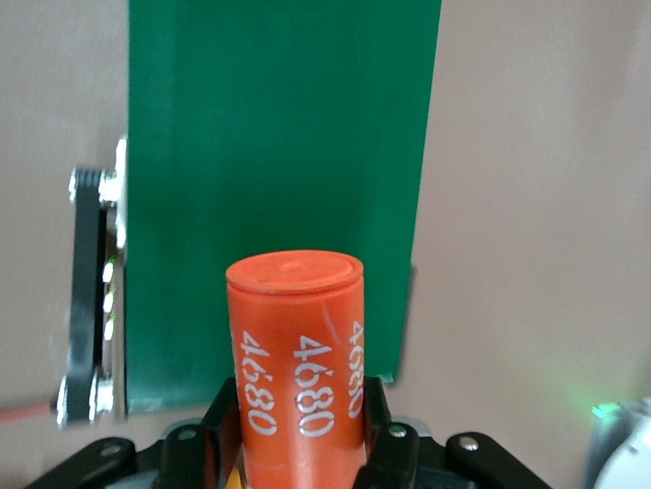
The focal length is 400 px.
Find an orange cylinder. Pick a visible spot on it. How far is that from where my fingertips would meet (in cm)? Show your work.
Where the fingertips would meet: at (303, 398), depth: about 16.4 cm
Orange cylinder: at (295, 301), depth: about 11.3 cm
Forward = object depth - fingertip depth = 11.3 - 16.4 = -5.1 cm
Right of the fingertips: about 0.1 cm
Down from the fingertips: about -4.7 cm
Total distance = sqrt(forward^2 + right^2 + down^2) = sqrt((-5.1)^2 + 0.1^2 + (-4.7)^2) = 6.9 cm
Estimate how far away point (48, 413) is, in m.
0.241
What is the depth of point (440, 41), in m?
0.290
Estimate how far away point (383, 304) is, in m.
0.227
